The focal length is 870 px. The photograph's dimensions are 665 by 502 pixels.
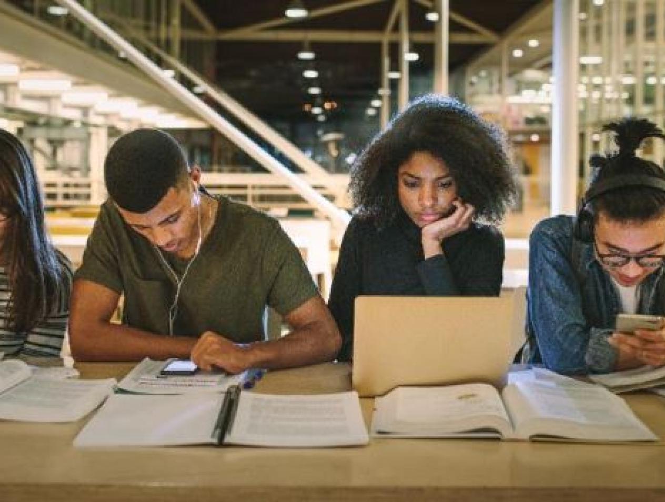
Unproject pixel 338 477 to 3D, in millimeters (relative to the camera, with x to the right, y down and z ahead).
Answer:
(7, 275, 1062)

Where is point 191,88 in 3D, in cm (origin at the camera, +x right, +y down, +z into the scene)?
(-114, -131, 705)

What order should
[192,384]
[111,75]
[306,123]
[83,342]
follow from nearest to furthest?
[192,384], [83,342], [111,75], [306,123]

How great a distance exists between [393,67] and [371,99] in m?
0.69

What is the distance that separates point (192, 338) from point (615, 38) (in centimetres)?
785

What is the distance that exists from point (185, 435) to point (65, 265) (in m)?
1.01

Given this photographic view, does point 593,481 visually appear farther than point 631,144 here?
No

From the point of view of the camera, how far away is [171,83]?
18.7ft

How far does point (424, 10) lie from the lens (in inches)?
420

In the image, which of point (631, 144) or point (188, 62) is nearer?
point (631, 144)

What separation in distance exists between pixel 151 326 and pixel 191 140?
14.3 feet

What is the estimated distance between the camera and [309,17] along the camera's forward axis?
416 inches

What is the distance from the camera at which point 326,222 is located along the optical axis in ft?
20.6

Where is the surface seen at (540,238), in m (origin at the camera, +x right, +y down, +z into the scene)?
(0.47, -0.03, 1.96)

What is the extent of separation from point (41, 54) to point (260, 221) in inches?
211

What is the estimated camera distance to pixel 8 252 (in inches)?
76.5

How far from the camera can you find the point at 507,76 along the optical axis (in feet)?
43.9

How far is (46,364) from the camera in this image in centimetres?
174

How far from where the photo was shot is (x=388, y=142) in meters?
2.14

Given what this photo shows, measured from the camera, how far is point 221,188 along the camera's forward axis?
7625mm

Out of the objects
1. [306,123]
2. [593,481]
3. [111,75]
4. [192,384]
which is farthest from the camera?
[306,123]

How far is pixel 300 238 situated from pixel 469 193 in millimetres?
2687

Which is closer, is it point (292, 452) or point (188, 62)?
point (292, 452)
